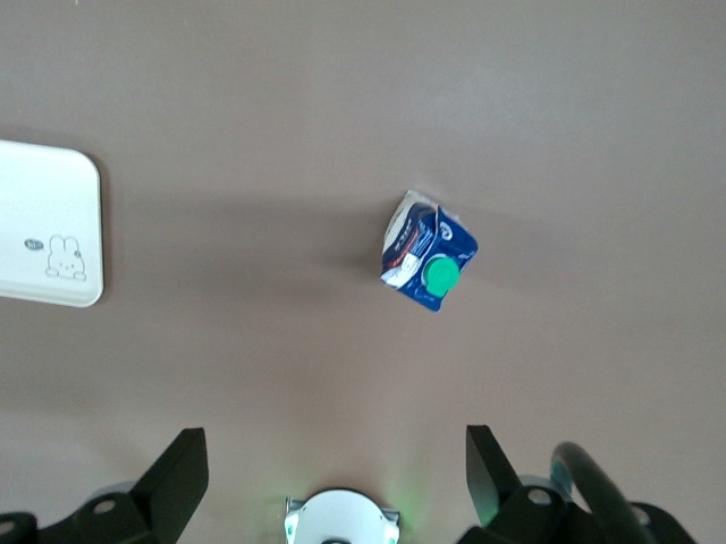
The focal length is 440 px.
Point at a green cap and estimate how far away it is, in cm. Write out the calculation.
Pixel: (442, 269)
Opposite edges: (431, 293), (449, 257)
Size in the image = sqrt((449 - 431)^2 + (293 - 257)^2) = 40 px
True size ≈ 3.6 cm
Depth = focal length * true size / size in the image = 440 * 3.6 / 40 = 39.6 cm
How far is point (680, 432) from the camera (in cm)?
64.7
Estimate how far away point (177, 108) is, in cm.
56.0
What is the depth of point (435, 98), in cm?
54.0
